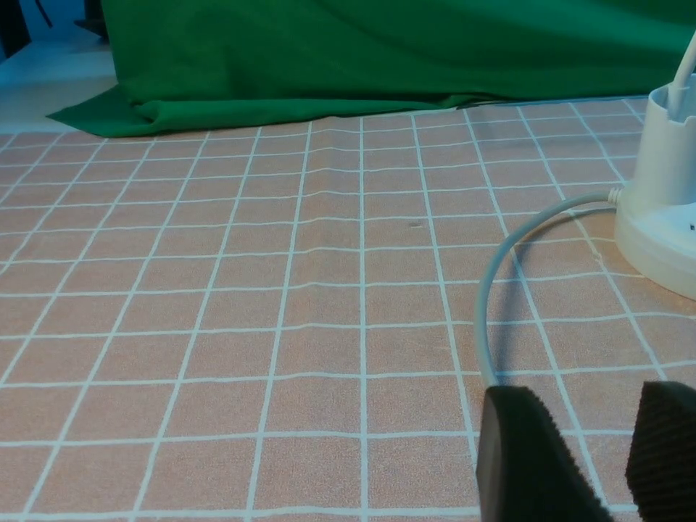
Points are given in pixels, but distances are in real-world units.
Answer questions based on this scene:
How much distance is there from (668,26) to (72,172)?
520 millimetres

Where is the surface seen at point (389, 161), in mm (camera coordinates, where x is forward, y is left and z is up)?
(521, -33, 79)

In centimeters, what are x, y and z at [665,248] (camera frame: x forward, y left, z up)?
(35.5, -17.0, 0.7)

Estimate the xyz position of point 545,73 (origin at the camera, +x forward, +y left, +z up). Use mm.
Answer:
(584, -174, 165)

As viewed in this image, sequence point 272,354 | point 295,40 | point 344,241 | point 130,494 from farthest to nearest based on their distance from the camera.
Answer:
1. point 295,40
2. point 344,241
3. point 272,354
4. point 130,494

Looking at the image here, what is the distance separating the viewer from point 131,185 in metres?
0.52

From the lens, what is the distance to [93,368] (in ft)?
1.13

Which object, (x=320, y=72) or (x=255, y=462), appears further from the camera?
(x=320, y=72)

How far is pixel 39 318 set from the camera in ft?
1.26

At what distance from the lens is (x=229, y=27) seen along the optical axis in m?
0.58

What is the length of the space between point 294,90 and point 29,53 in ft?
1.55

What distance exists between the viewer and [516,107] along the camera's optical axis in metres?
0.59

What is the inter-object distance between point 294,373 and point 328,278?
81mm

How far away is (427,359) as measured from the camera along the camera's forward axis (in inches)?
13.02

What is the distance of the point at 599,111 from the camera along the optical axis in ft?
1.86

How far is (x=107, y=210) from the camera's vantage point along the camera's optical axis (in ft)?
1.60

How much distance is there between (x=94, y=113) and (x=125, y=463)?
0.46 metres

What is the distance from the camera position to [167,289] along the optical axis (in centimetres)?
39.8

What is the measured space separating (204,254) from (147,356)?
0.318 ft

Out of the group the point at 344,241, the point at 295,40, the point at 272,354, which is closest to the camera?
the point at 272,354

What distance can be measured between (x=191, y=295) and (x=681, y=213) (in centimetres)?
28.6

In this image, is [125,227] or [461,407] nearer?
[461,407]

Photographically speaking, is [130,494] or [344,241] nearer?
[130,494]
